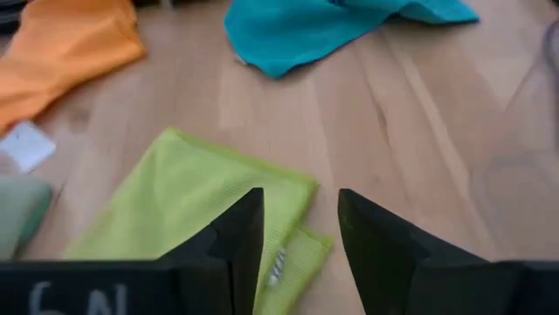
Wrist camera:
Input: With col = int(2 * x / width), which index would the orange towel seen at <76, 39> get, column 0 or column 1?
Output: column 0
Input: If you stood in front of the camera looking at it, would the orange towel seen at <76, 39> be on your left?
Output: no
